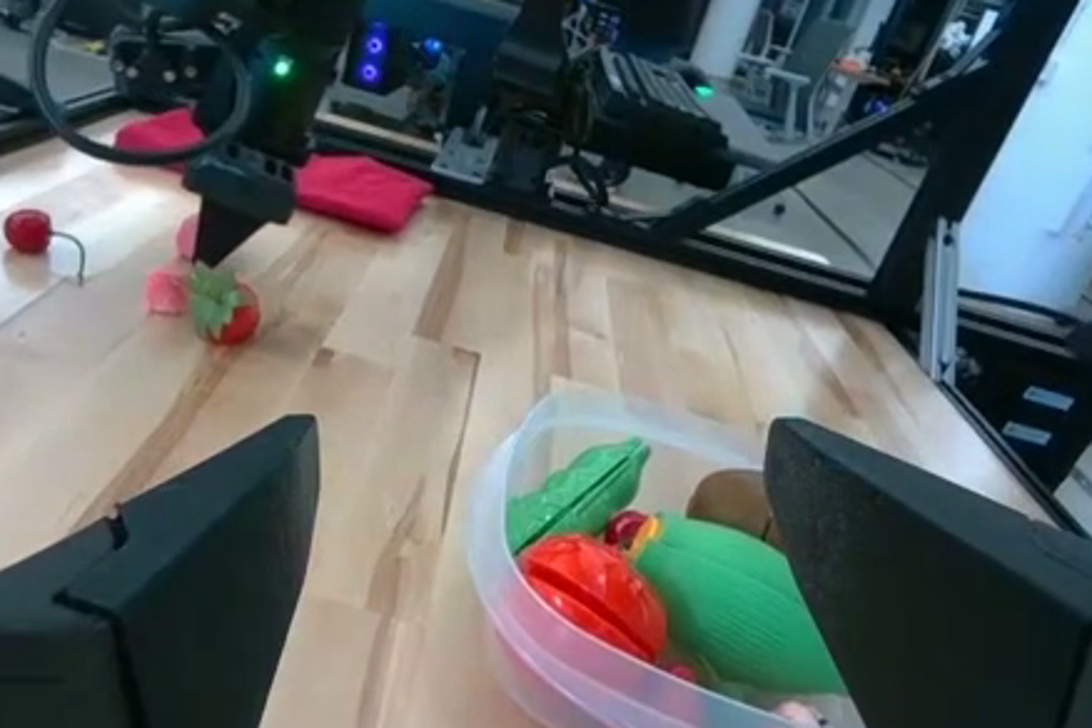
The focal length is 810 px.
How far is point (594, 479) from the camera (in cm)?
35.3
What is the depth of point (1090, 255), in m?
3.49
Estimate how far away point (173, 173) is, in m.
0.67
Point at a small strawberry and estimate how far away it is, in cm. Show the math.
Location: (225, 305)
Edges: (225, 273), (225, 342)
Size in the image = 342 - 273 = 69 px
Physical size ~ 4.0 cm
Distance = focal length * physical size / size in the image = 810 * 4.0 / 69 = 47.0 cm
